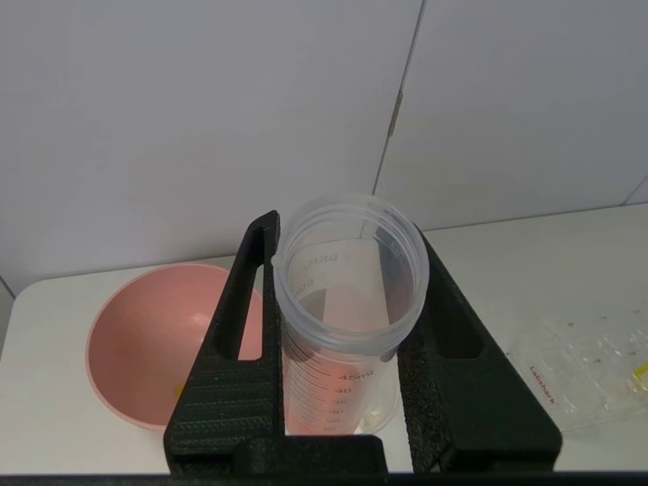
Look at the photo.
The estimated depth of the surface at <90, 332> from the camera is 34.1 centimetres.
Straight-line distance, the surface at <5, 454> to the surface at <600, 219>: 72.2 centimetres.
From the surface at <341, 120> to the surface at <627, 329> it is 37.3 centimetres.
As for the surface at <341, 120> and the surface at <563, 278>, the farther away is the surface at <563, 278>.
